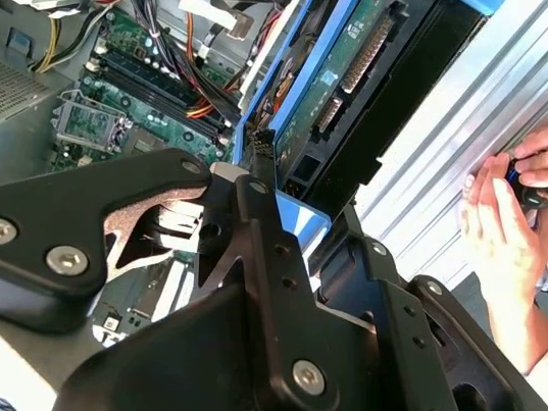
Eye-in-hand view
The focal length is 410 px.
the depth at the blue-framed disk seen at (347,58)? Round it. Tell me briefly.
Around 12 centimetres.

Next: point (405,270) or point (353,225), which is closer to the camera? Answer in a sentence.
Point (353,225) is nearer the lens.

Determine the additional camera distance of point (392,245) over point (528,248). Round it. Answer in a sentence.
The gap is 9 centimetres.

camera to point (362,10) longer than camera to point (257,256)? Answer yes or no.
yes

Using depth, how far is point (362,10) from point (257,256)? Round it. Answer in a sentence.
I get 9 centimetres.

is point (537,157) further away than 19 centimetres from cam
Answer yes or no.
yes

